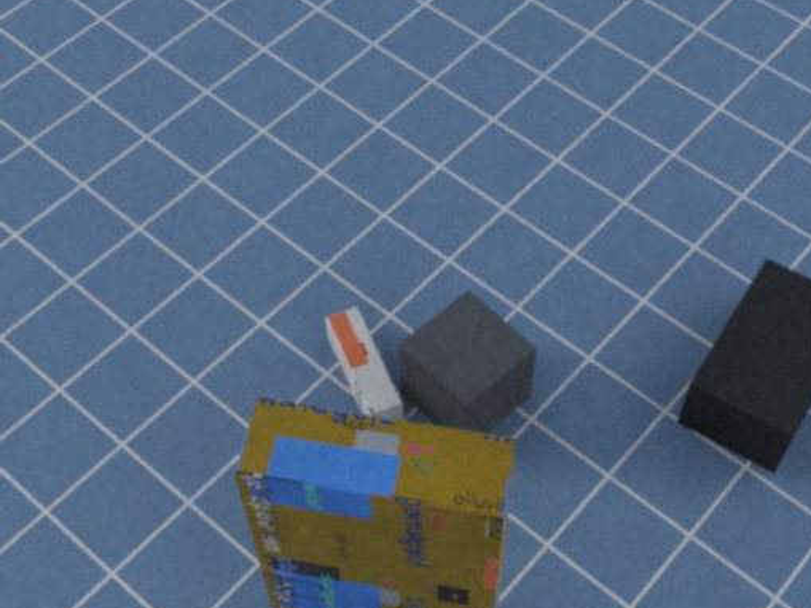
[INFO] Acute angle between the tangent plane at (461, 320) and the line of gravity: 90 degrees
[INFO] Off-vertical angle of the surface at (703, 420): 0 degrees
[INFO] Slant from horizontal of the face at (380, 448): 0 degrees
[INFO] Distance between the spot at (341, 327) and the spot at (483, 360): 8.7 cm
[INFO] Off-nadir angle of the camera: 35 degrees
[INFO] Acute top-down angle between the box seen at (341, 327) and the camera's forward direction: 21 degrees
